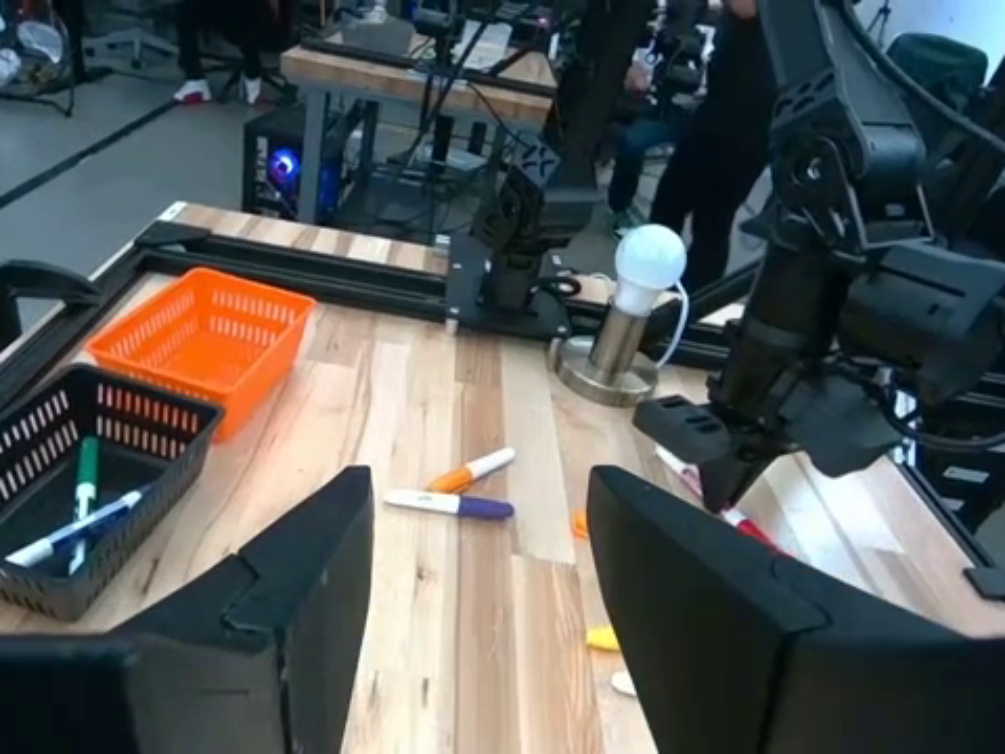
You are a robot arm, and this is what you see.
(1) Is the round white bulb at pixel column 652, row 250 small enough across to fit a 9cm opening?
Solution: yep
(2) I'd like to know which is nearer the camera: the green marker or the round white bulb at pixel column 652, row 250. Answer in a sentence.
Solution: Out of the green marker and the round white bulb at pixel column 652, row 250, closest to the camera is the green marker.
